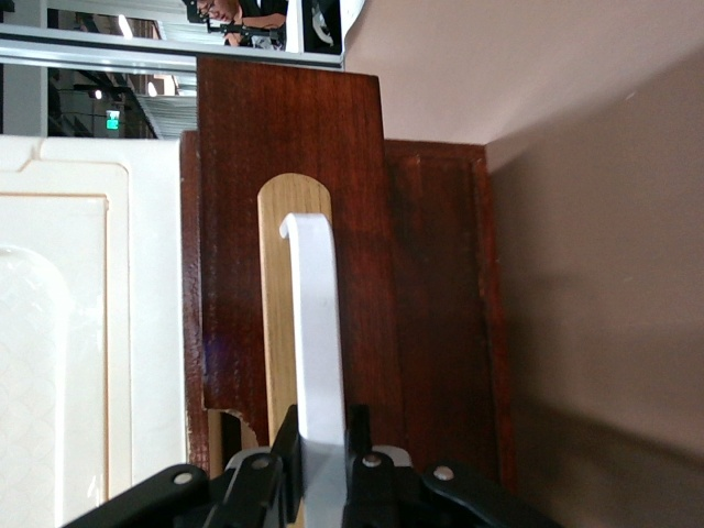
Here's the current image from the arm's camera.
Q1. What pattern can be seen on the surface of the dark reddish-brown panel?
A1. It has a streaky wood grain pattern.

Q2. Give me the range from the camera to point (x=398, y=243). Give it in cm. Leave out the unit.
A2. 27.8

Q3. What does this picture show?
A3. Black gripper fingers are around a white handle mounted on a pale strip against dark wood, with a white panel to the left and a plain wall to the right.

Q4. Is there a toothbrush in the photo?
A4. No, there is no toothbrush in view.

